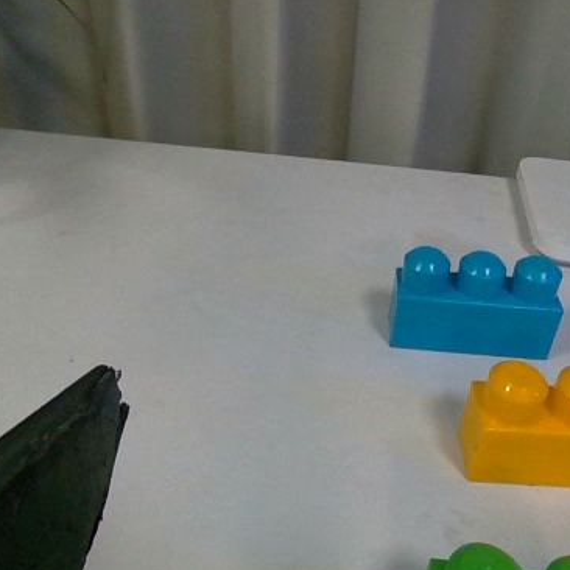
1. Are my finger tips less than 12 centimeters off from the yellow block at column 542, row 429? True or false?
False.
